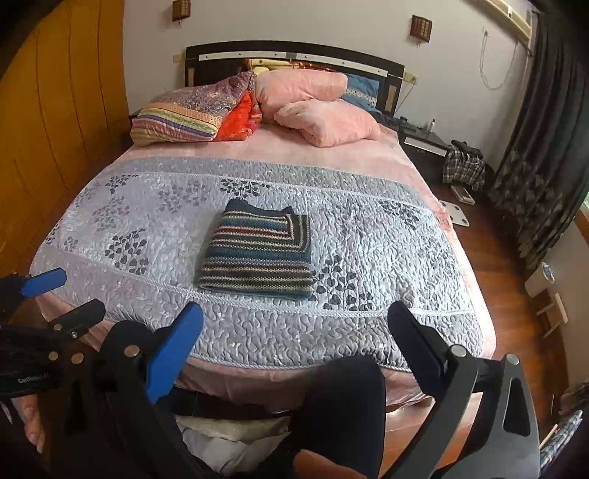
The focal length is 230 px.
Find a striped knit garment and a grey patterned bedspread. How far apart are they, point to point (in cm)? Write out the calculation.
Striped knit garment: at (258, 251), depth: about 53.0 cm
Grey patterned bedspread: at (129, 241), depth: about 56.2 cm
Difference across the image: about 42.5 cm
Depth difference = 56.2 - 53.0 = 3.2 cm
Straight-line distance = sqrt(difference across the image^2 + depth difference^2) = sqrt(42.5^2 + 3.2^2) = 42.6 cm
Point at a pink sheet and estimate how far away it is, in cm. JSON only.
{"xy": [279, 390], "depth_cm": 45.2}
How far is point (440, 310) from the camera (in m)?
0.524
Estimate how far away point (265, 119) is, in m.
1.187
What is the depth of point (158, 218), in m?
0.642
